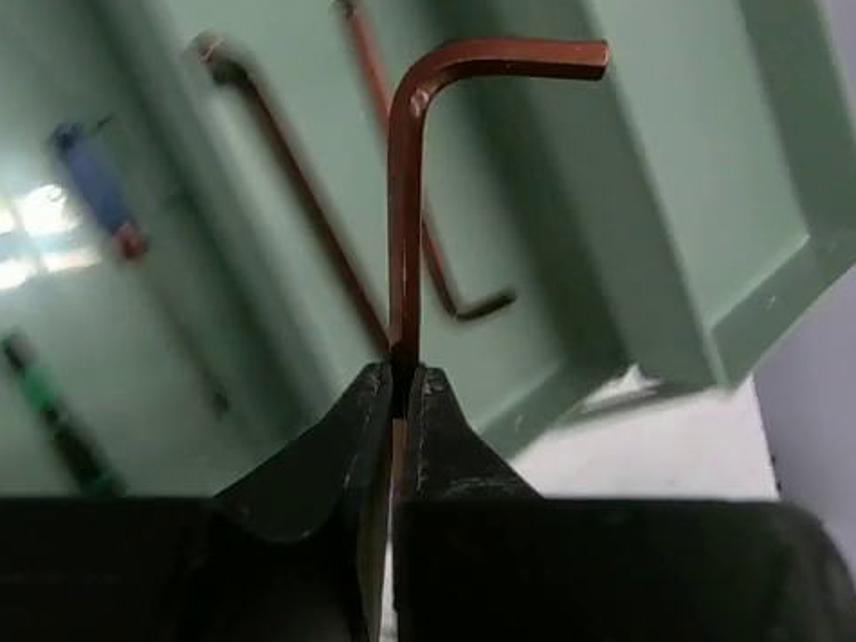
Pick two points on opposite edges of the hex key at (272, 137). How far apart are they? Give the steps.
Physical span ≈ 13.3 cm
Opposite edges: (212, 37), (381, 316)
Span in pixels = √((381 − 212)² + (316 − 37)²) = 326 px
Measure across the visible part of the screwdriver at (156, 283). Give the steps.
Physical span ≈ 17.0 cm
Opposite edges: (59, 127), (230, 403)
Span in pixels = √((230 − 59)² + (403 − 127)²) = 325 px
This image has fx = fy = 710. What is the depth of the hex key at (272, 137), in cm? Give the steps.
Distance = focal length × physical span ÷ span in pixels = 710 × 13.3 ÷ 326 = 29.0 cm
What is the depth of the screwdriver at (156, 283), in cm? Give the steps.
Distance = focal length × physical span ÷ span in pixels = 710 × 17.0 ÷ 325 = 37.1 cm
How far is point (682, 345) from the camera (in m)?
0.305
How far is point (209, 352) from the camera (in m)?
0.397
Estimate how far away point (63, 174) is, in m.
0.358
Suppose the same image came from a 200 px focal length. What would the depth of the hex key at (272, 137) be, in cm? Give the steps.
Distance = focal length × physical span ÷ span in pixels = 200 × 13.3 ÷ 326 = 8.2 cm
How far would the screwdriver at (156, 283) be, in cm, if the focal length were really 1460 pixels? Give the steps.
Distance = focal length × physical span ÷ span in pixels = 1460 × 17.0 ÷ 325 = 76.4 cm
